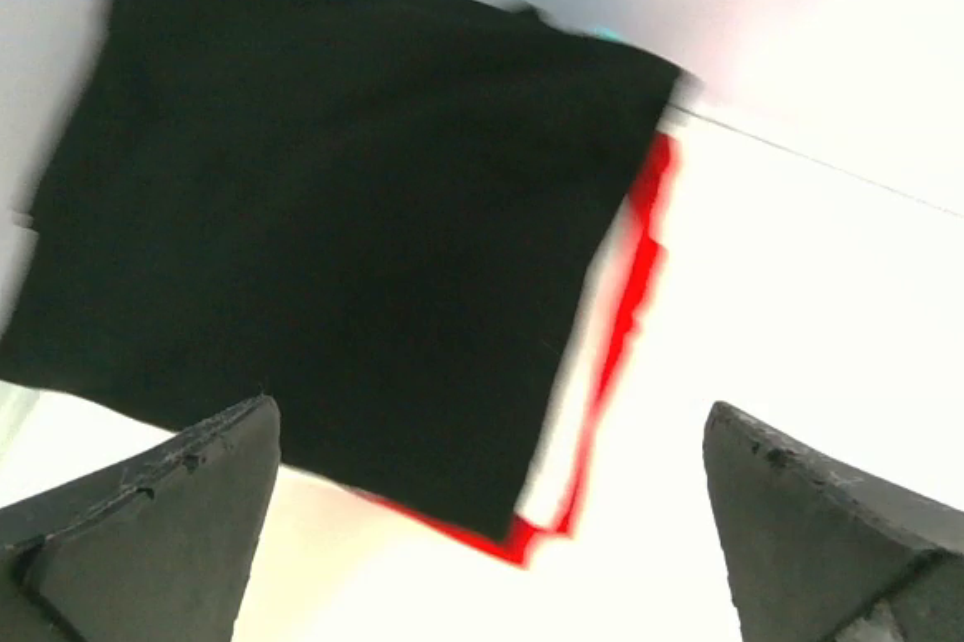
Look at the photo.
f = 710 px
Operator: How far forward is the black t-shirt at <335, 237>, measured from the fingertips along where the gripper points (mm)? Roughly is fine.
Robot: 146 millimetres
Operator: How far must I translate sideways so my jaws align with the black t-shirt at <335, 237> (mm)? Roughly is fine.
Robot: left: 64 millimetres
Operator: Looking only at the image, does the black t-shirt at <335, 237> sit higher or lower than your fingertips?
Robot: higher
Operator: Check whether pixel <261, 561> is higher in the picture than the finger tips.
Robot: no
